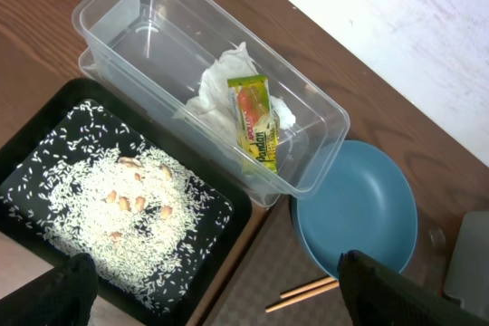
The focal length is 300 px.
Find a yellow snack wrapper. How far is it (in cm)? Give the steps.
Pixel: (256, 125)
Opposite edges: (236, 129), (278, 121)
Span in pixels = √((278 - 236)² + (129 - 121)²) = 43 px
Actual span ≈ 5.7 cm
Depth = focal length · actual span / span in pixels = 300 · 5.7 / 43 = 39.8 cm
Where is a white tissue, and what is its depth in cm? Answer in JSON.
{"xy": [210, 107], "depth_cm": 40.5}
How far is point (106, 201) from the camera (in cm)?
35.9
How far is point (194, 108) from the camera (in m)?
0.408
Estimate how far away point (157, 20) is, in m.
0.426
